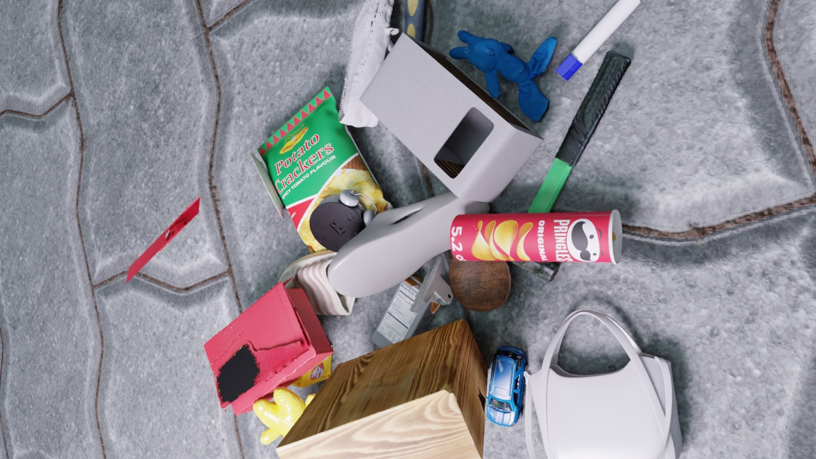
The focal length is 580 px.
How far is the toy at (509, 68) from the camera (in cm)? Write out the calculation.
Edge pixels: (449, 53), (553, 53)
Actual size ≈ 15.0 cm
Apparent size = 553 - 449 = 104 px
Depth = focal length · actual size / apparent size = 580 · 15.0 / 104 = 83.7 cm
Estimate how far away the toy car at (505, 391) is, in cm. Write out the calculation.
Edge pixels: (511, 346), (502, 426)
Actual size ≈ 11.9 cm
Apparent size = √((511 - 502)² + (426 - 346)²) = 81 px
Depth = focal length · actual size / apparent size = 580 · 11.9 / 81 = 85.2 cm
